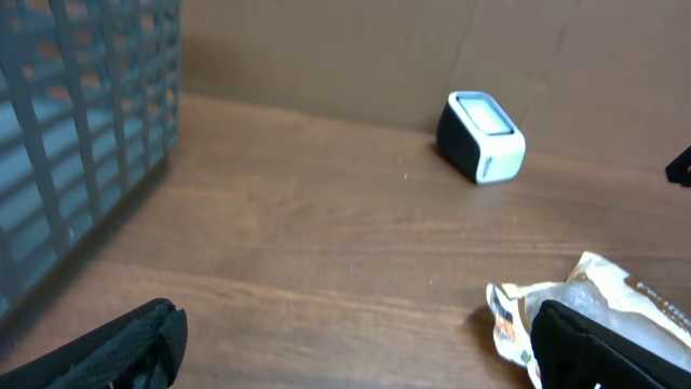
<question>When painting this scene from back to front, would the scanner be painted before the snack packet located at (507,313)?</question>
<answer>yes</answer>
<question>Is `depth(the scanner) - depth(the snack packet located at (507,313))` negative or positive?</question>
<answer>positive</answer>
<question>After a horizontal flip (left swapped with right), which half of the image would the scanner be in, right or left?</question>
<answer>left</answer>
